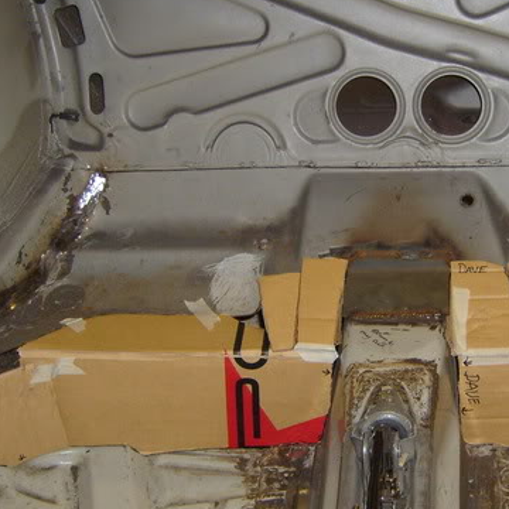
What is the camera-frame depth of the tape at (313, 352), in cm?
140.0
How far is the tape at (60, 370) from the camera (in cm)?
141.7
